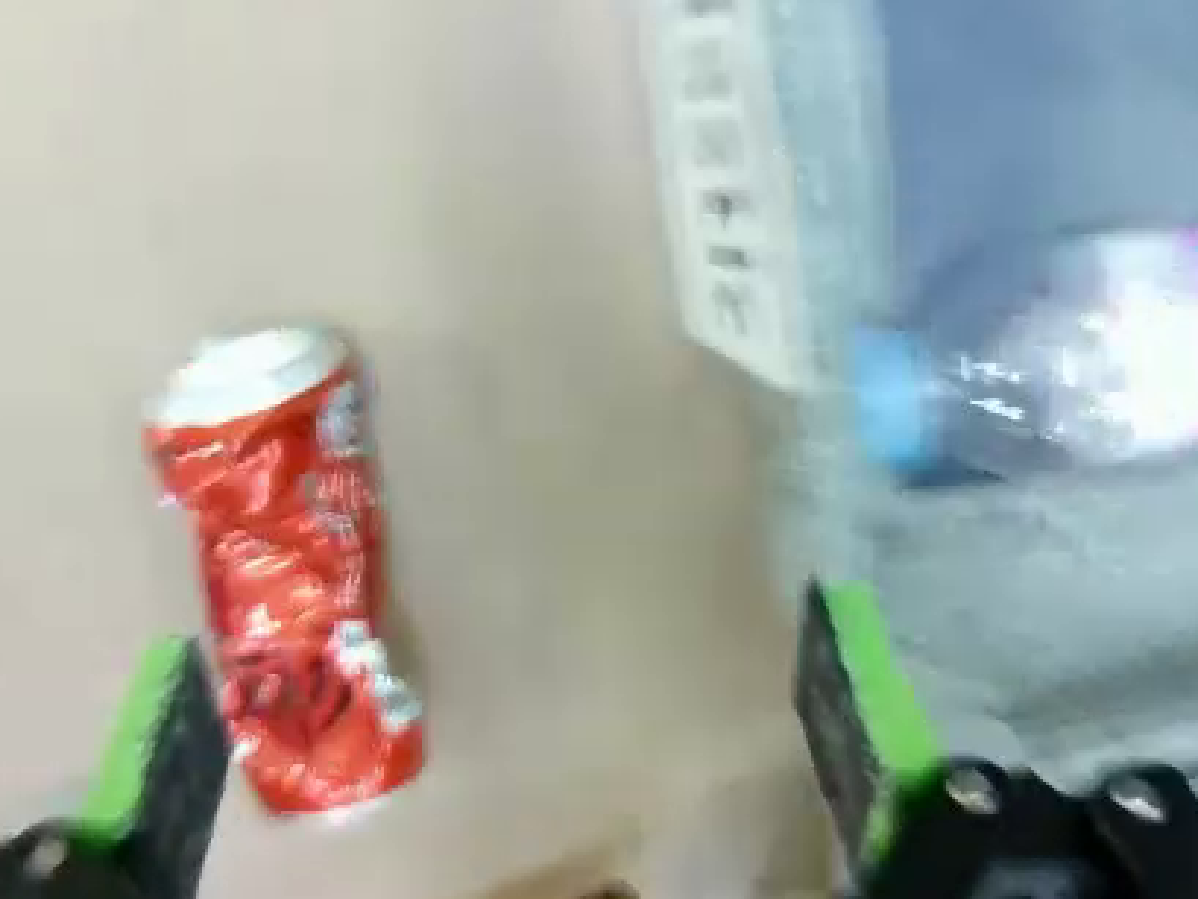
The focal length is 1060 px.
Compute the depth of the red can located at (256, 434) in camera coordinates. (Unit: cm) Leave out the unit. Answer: 24.3
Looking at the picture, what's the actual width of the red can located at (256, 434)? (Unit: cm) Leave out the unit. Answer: 4.5
